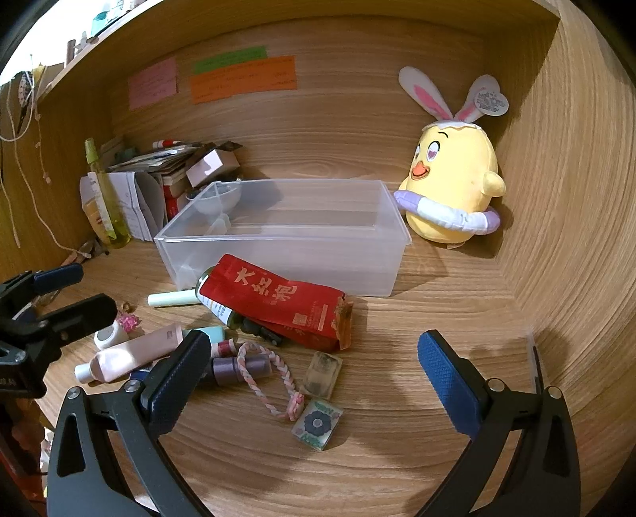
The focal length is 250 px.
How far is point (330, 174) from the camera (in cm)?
41.8
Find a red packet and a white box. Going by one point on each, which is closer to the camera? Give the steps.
Red packet: pixel (312, 315), depth ≈ 20.0 cm
White box: pixel (217, 162), depth ≈ 35.6 cm
Depths: 20.0 < 35.6
Answer: red packet
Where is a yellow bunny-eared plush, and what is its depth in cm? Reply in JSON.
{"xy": [453, 168], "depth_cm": 24.2}
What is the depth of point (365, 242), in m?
0.208
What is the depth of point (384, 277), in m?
0.236
